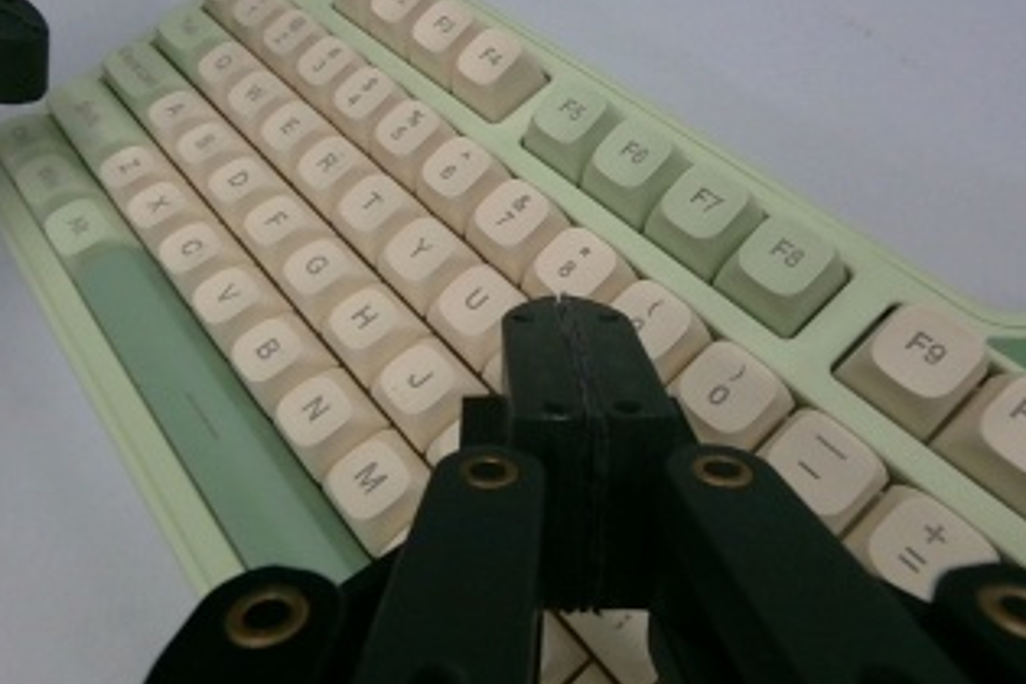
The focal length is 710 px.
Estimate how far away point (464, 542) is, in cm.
5.9
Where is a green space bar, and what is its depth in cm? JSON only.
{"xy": [275, 513], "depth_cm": 13.0}
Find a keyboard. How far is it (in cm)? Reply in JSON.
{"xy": [337, 171], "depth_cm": 17.0}
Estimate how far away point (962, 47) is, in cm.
20.2
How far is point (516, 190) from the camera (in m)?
0.153
